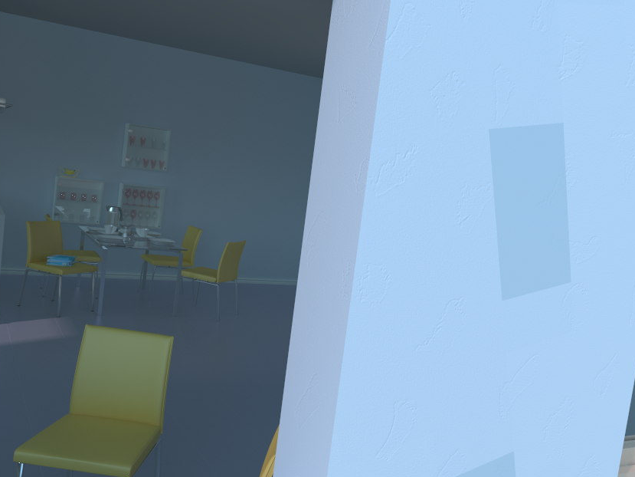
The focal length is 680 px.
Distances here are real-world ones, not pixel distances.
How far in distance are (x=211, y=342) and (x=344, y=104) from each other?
4.27 meters

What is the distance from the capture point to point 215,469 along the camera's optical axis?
3.09 metres

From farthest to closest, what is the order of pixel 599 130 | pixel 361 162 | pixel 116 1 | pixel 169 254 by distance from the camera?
pixel 169 254 → pixel 116 1 → pixel 599 130 → pixel 361 162

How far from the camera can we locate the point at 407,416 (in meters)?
1.21

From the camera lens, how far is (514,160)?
1237 millimetres

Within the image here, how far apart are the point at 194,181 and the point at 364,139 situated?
21.7ft

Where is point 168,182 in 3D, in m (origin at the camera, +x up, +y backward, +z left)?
(0.61, -7.42, 1.62)

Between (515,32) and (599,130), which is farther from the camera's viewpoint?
(599,130)

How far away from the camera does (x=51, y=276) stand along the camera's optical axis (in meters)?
6.97

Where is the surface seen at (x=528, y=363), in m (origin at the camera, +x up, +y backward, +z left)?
(-0.24, -1.33, -0.41)

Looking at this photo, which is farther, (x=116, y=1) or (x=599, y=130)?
(x=116, y=1)

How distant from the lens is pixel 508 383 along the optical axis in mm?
1312

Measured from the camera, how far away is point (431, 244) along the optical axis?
46.3 inches

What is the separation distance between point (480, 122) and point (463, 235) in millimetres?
202

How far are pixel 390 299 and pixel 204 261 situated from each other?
674 cm

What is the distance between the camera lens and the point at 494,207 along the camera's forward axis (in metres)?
1.23

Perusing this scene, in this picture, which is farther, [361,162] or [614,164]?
[614,164]

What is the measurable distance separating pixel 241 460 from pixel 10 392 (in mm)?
1418

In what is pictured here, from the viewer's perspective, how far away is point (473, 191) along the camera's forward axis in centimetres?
120

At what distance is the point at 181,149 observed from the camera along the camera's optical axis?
24.4ft

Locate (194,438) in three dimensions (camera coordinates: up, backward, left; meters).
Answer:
(-1.00, -3.41, 0.61)

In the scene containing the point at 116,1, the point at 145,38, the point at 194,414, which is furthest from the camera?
the point at 145,38

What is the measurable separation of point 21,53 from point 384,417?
21.4 feet
